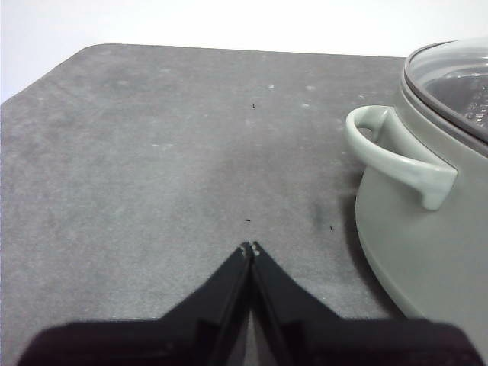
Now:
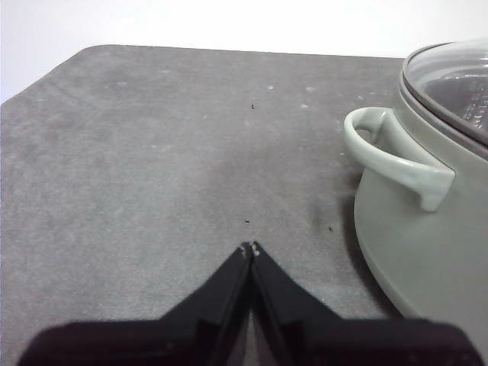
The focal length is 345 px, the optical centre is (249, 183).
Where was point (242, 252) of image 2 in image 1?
on the gripper
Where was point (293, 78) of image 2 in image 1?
[293, 77]
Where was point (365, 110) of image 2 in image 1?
[367, 108]
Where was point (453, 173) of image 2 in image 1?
[455, 171]
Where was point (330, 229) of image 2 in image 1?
[331, 228]
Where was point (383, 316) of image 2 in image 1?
[385, 314]
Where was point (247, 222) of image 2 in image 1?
[248, 220]
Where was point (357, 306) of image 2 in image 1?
[359, 304]
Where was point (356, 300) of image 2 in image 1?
[357, 299]
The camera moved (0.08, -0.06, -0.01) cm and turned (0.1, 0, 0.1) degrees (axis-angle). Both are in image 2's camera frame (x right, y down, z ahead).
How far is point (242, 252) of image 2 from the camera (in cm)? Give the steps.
In image 1: it moves with the camera, so can't triangulate
Depth by eye: about 12.0 cm
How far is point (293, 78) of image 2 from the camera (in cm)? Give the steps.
In image 1: (293, 77)
Lens distortion: small
Corrected for the turn = (293, 77) rotated by (-0.1, 0, -0.1) degrees = (293, 78)
Disparity in x = 293 - 293 = 0 px, too small to triangulate
Depth by eye: about 59.6 cm
